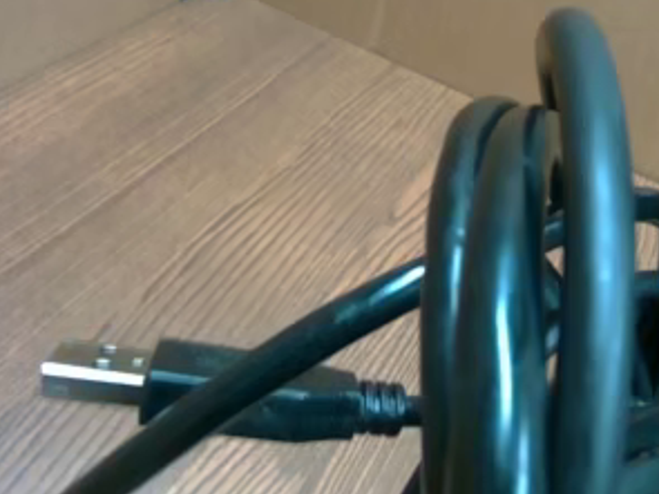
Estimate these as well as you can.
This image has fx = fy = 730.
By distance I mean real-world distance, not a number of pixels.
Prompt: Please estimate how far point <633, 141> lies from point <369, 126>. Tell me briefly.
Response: It's about 30.1 cm.

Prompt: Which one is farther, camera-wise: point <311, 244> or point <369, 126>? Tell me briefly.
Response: Point <369, 126> is further away.

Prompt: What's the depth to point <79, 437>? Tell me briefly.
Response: I'd estimate 50.9 cm.

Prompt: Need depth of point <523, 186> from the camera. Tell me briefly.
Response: About 7.1 cm from the camera.

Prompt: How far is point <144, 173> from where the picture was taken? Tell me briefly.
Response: I'd say 70.3 cm.

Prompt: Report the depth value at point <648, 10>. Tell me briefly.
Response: Point <648, 10> sits about 70.8 cm away.

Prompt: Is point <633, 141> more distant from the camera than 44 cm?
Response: yes

